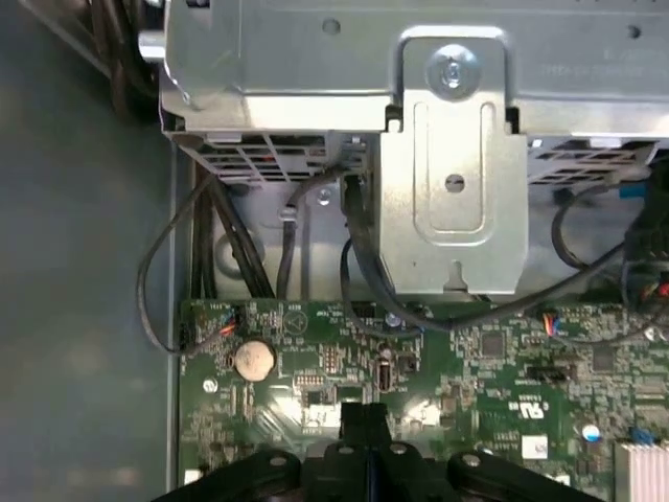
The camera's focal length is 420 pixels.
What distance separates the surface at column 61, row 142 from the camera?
About 12.0 centimeters.
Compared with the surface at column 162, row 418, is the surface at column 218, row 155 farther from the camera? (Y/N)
N.
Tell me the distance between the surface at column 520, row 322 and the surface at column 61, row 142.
About 21.2 centimeters.
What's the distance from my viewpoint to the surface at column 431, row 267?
About 13.3 centimeters.
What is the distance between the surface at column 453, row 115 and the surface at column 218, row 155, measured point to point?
About 9.3 centimeters.
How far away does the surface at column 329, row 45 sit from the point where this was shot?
About 13.6 centimeters.
